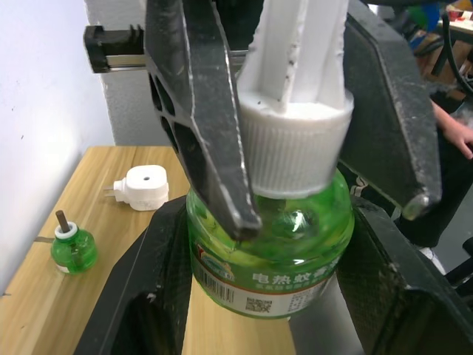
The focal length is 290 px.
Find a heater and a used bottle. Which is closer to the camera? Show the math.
Heater: at (145, 188), depth ≈ 38.6 cm
Used bottle: at (73, 248), depth ≈ 32.0 cm
Comparison: 32.0 < 38.6
Answer: used bottle
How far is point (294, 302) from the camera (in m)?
0.066
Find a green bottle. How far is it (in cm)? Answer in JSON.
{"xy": [270, 255], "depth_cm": 6.4}
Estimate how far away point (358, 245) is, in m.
0.071
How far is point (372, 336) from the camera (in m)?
0.065
